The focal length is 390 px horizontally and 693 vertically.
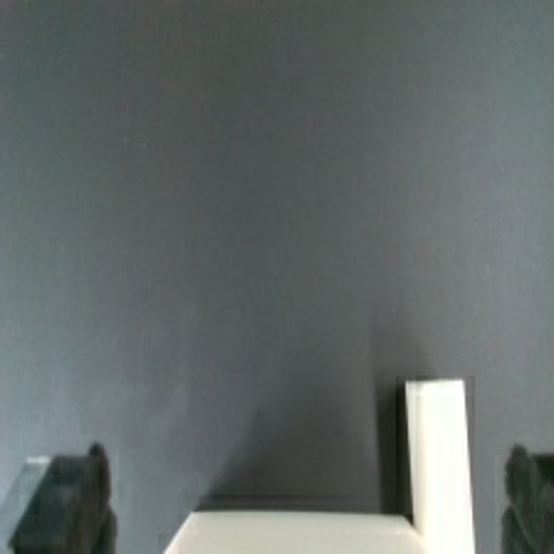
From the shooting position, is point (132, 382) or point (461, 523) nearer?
point (461, 523)

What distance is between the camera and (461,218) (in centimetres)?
23.6

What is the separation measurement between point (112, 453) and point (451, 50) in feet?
0.81

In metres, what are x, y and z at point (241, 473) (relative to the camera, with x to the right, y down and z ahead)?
(-0.023, 0.065, 0.226)

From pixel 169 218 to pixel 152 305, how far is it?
1.23 inches

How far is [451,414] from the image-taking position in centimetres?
19.8

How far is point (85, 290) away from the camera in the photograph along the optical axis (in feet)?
0.77

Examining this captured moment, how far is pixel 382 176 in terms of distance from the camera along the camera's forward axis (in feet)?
0.78

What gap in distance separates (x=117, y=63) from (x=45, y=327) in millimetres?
101

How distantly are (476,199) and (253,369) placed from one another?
14.6 centimetres

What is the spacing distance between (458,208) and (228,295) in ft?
0.47

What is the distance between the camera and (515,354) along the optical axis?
0.753 ft

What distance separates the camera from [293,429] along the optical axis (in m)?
0.23

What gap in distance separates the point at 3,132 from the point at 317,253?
0.657 feet

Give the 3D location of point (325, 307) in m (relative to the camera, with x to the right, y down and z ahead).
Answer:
(0.026, 0.012, 0.233)

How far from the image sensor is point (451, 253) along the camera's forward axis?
9.24 inches

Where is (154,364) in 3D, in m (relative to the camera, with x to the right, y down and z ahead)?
(-0.075, 0.031, 0.232)

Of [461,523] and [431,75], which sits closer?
[461,523]

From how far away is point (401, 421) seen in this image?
8.95 inches

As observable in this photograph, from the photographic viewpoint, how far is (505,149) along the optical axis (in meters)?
0.24
